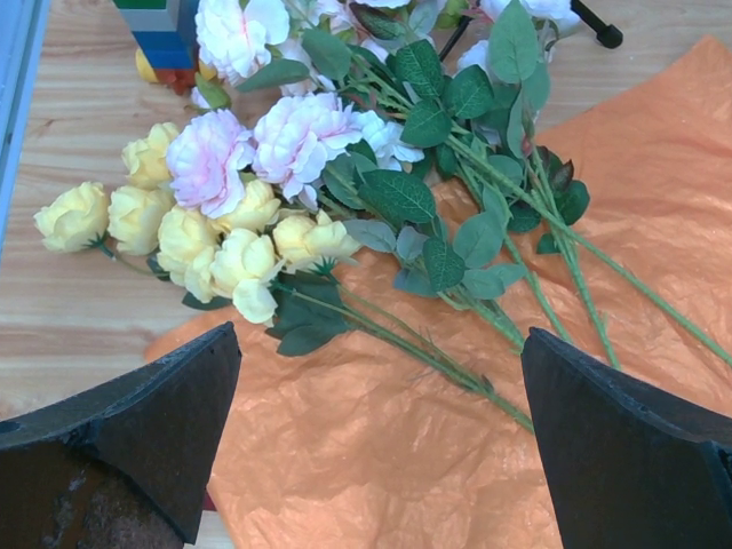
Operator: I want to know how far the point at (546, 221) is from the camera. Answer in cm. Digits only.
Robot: 37.5
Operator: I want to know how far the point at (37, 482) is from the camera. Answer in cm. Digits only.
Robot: 6.2
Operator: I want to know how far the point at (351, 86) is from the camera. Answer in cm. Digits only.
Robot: 35.3
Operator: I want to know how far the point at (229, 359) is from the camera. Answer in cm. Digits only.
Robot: 14.1
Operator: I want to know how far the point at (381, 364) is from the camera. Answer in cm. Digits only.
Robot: 35.2
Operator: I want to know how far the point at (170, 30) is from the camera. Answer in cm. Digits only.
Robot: 35.0
